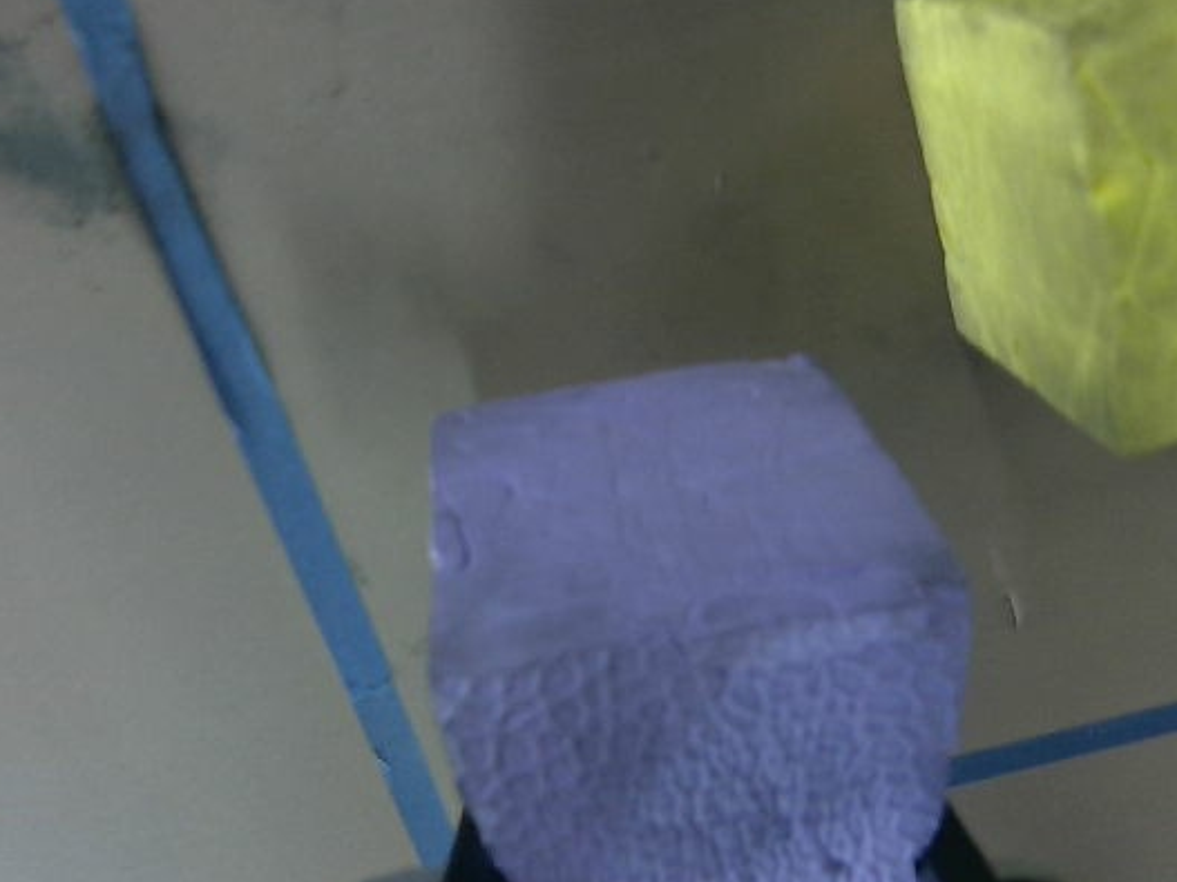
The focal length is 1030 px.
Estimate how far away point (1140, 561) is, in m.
0.226
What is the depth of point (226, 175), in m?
0.168
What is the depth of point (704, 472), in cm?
13.7
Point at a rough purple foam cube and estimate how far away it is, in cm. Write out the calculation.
Location: (700, 639)
Edge pixels: (429, 665), (965, 665)
Size in pixels = 965 - 429 = 536 px
Real size ~ 6.0 cm
Depth = focal length * real size / size in pixels = 1030 * 6.0 / 536 = 11.5 cm
